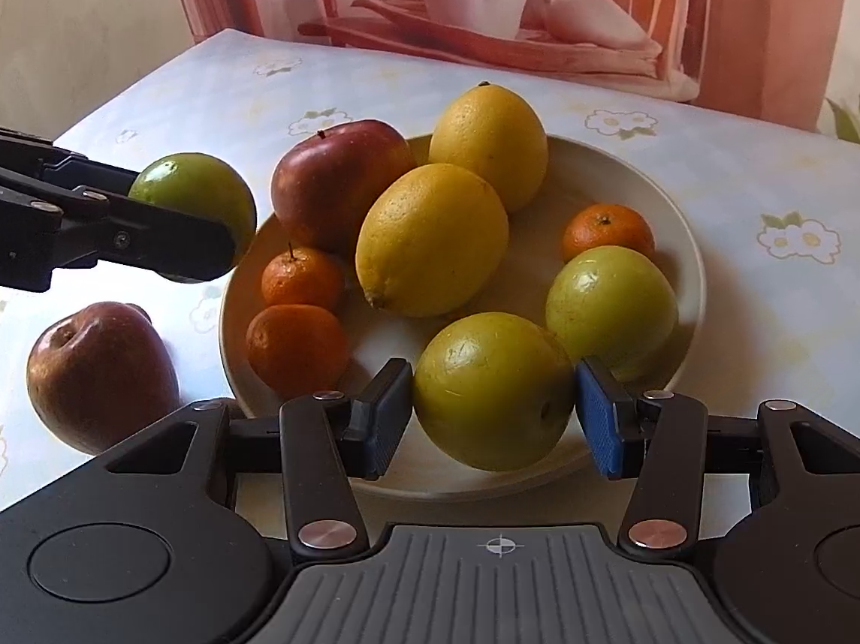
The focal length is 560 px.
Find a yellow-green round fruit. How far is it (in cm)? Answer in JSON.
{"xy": [488, 132], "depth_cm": 24.0}
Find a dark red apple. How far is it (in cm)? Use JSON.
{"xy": [100, 369], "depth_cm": 15.9}
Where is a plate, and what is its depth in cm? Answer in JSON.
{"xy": [584, 176], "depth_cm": 26.8}
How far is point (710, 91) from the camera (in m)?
0.447
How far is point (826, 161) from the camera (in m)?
0.298
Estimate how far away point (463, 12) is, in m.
0.504
